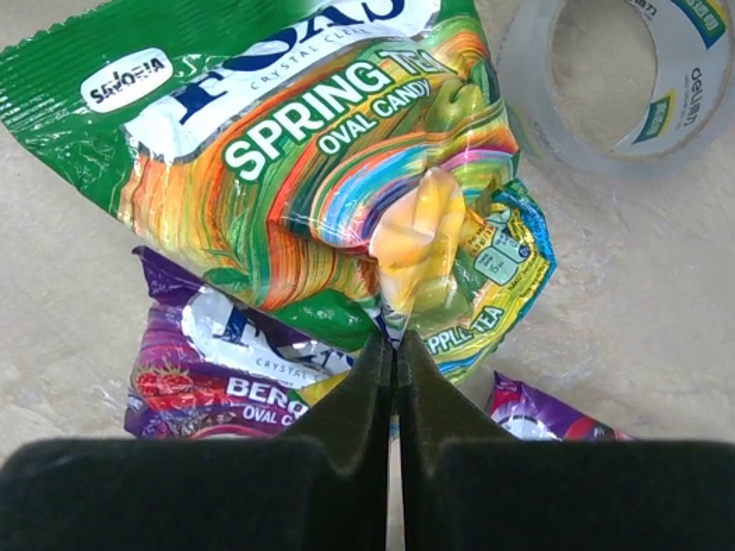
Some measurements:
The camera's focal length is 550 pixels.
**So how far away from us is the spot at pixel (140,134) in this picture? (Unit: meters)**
0.136

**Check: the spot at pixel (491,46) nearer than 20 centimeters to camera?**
no

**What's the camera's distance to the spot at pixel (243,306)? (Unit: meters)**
0.215

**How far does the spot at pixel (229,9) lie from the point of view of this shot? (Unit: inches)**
5.7

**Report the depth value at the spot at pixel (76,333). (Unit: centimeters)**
25.4

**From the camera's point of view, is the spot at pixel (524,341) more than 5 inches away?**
yes

